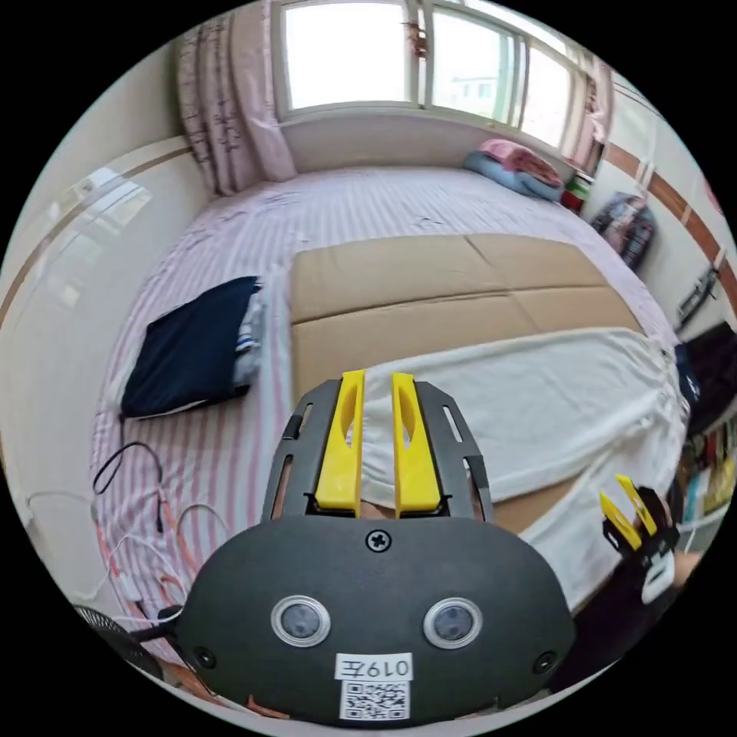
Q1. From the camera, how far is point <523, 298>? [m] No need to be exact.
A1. 0.44

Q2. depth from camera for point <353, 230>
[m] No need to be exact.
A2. 0.61

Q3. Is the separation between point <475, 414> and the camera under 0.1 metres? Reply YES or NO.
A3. NO

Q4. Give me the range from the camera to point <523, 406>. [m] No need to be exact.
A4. 0.31

